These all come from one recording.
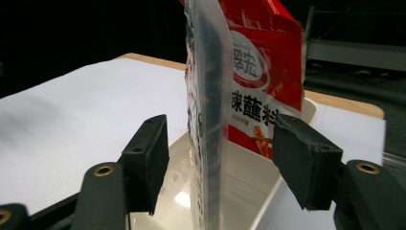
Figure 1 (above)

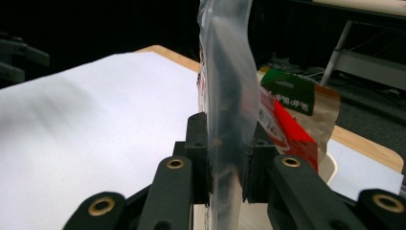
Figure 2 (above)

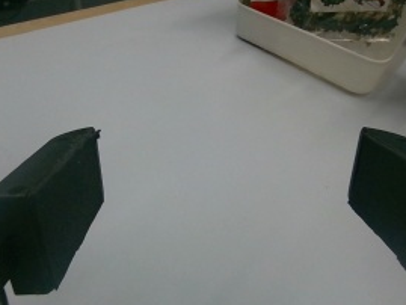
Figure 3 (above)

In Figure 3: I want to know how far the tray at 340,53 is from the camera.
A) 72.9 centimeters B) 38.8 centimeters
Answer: B
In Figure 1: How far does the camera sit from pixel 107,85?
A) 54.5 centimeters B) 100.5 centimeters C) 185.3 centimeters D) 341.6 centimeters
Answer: A
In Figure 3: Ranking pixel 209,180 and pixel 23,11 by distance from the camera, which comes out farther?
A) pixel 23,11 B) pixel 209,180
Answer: A
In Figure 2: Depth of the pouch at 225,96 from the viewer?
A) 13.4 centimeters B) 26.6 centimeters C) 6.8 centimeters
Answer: C
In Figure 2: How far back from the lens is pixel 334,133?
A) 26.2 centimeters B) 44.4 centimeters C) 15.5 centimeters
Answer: B
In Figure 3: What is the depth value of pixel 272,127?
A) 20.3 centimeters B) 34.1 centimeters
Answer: B
